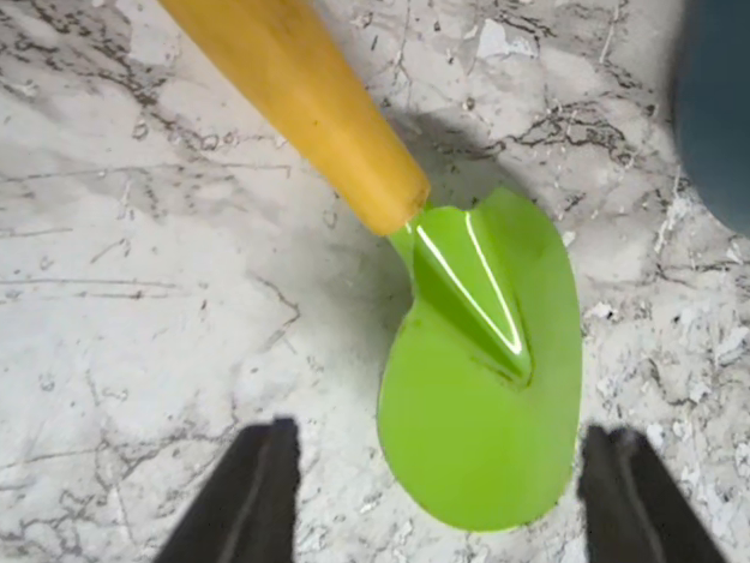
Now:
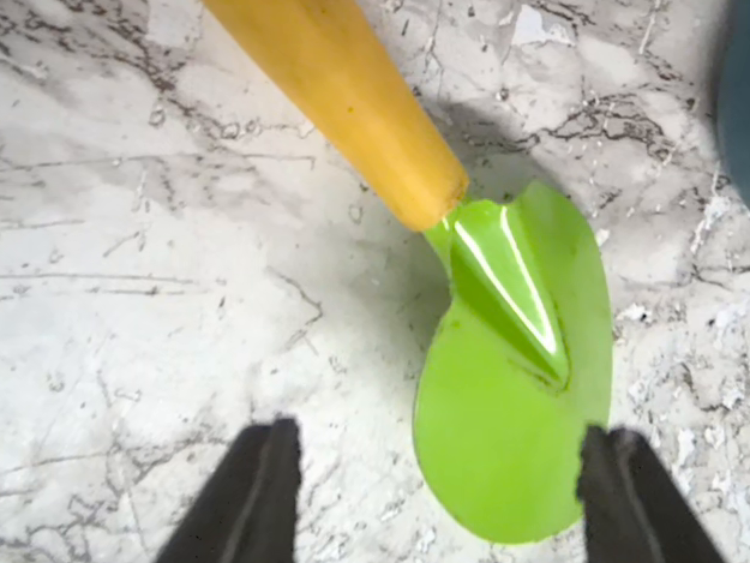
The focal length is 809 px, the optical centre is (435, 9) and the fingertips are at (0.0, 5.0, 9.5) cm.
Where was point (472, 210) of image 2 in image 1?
[434, 216]
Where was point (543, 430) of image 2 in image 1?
[512, 425]
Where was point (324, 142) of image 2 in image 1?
[296, 153]
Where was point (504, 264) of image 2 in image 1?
[467, 266]
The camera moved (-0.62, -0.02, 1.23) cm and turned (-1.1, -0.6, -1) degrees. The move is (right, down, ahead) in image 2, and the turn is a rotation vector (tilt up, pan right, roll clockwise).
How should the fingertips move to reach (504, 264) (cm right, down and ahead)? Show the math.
Match in image 1: (467, 266)
Lens distortion: small
With the camera's turn undone = (467, 266) rotated by (1.1, 0.6, 1) degrees = (471, 250)
Shift in x = 471 - 504 = -33 px
Pixels from centre = 471 - 435 = 36 px
Depth = (focal length · move right - pixels from centre · move ahead) / shift = (809 · (-0.62) - 36 · 1.23) / (-33) = (-501.58 - 44.28) / (-33) = -545.86 / (-33) = 16.5 cm
Right of the camera ≈ 1.4 cm
Down from the camera ≈ 4.9 cm
Offset = (right, down, depth) - fingertips = (1.4, 4.9, 16.5) - (0.0, 5.0, 9.5) = (1.4, -0.1, 7.0) cm
Would closing now pinch that exact spot? no
